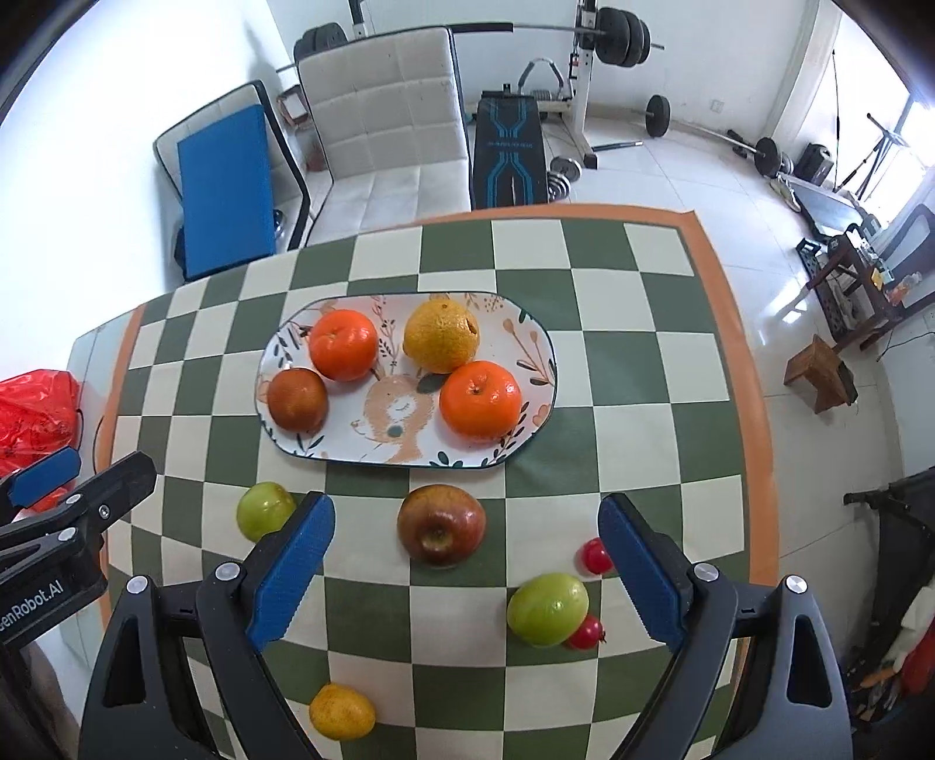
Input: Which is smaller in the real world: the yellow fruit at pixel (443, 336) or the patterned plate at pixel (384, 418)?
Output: The yellow fruit
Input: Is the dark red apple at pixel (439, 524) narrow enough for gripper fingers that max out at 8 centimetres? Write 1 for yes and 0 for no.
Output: 1
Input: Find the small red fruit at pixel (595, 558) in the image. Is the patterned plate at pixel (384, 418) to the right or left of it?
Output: Left
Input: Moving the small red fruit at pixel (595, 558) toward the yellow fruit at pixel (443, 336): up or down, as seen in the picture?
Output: Up
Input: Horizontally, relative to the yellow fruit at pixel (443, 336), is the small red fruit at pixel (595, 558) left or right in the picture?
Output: Right
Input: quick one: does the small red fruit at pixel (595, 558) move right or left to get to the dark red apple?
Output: Left
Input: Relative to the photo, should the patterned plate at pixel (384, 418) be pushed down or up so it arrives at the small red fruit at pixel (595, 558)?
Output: Down
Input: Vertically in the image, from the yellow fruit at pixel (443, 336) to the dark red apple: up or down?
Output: Down
